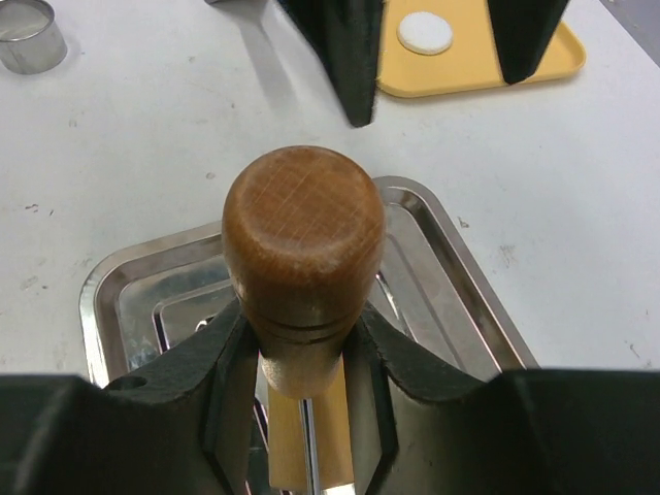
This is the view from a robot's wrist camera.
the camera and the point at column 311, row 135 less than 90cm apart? yes
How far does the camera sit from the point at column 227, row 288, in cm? 30.4cm.
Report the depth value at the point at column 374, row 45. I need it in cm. The camera is 13.7cm from the point at column 374, row 45.
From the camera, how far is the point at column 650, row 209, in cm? I'd estimate 37.5cm.
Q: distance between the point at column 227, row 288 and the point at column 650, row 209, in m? Roughly 0.345m in a straight line.
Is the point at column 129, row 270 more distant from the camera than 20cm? yes
